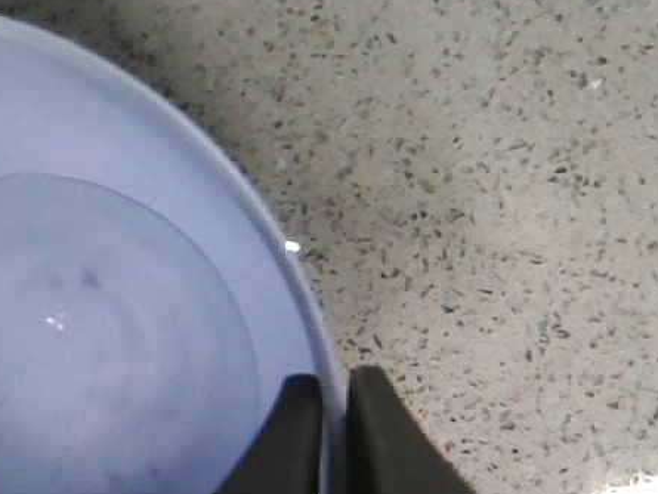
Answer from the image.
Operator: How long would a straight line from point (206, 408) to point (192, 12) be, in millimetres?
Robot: That's roughly 99 millimetres.
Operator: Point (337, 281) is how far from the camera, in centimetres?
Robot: The camera is 18.6 centimetres from point (337, 281).
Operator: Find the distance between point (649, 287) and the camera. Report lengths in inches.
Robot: 7.2 inches or so.
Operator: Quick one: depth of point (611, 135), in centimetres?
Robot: About 18.3 centimetres.
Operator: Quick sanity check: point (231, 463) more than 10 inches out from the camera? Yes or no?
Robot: no
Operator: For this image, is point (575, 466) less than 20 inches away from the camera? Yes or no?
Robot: yes
